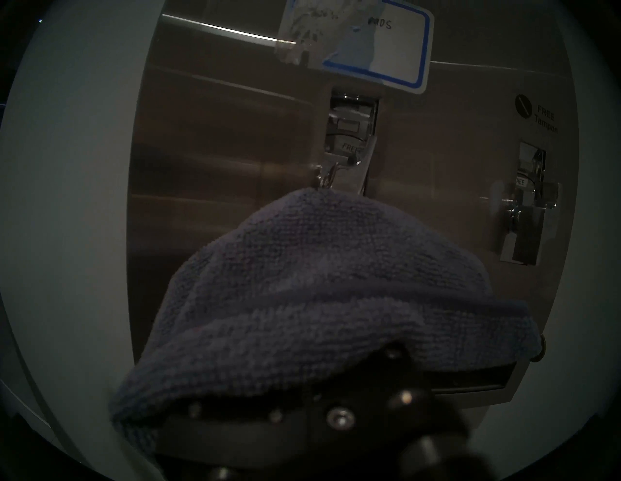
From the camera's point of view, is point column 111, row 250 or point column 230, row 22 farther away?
point column 111, row 250
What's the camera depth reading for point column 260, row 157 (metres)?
0.125 m
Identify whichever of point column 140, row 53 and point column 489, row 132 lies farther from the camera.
point column 140, row 53
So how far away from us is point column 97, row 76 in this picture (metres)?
0.159 m
